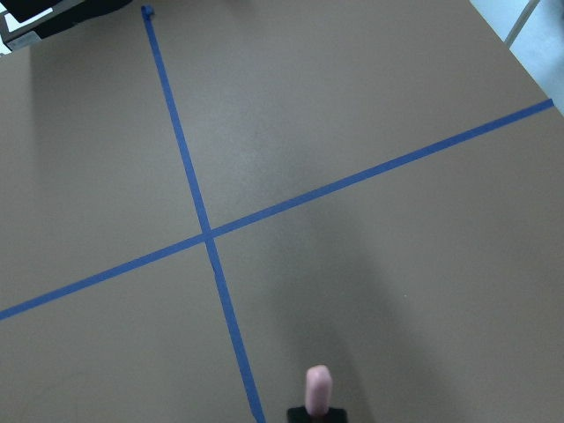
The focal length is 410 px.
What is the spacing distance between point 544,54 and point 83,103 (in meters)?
1.572

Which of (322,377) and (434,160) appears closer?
(322,377)

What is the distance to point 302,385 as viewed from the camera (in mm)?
366

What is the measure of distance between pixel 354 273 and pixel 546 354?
0.175m

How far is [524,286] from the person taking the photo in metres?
0.371

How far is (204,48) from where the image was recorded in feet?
1.801

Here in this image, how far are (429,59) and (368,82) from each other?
77 mm

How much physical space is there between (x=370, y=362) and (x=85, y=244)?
33.0cm

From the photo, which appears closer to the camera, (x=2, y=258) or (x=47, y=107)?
(x=2, y=258)

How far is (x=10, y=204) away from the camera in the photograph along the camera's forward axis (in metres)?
0.497

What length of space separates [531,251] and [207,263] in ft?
1.038

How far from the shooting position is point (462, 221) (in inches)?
15.87

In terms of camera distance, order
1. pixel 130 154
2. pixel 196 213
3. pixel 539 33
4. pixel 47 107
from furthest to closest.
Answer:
pixel 539 33 → pixel 47 107 → pixel 130 154 → pixel 196 213

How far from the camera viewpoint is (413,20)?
1.681 feet

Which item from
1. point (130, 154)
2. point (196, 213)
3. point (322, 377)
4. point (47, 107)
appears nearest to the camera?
point (322, 377)

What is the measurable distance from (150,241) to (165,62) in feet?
0.840

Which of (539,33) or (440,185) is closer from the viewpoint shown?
(440,185)

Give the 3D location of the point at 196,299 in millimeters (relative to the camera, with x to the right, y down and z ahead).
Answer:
(-87, 90, 414)

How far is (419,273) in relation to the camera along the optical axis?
390 millimetres

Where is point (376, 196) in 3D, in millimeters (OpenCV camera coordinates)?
(98, -14, 428)

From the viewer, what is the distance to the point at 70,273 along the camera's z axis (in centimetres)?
44.7

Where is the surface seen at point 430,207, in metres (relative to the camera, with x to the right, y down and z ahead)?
(0.150, -0.003, 0.414)

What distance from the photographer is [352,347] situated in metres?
0.373
